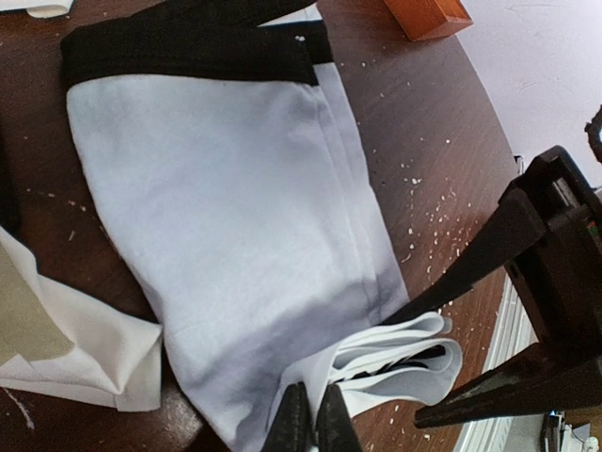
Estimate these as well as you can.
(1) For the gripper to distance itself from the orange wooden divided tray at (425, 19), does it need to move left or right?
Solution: left
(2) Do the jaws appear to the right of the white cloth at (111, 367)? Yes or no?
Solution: yes
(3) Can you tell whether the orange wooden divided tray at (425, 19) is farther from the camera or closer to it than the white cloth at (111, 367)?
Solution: farther
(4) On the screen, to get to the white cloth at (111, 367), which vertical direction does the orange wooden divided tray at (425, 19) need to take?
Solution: down
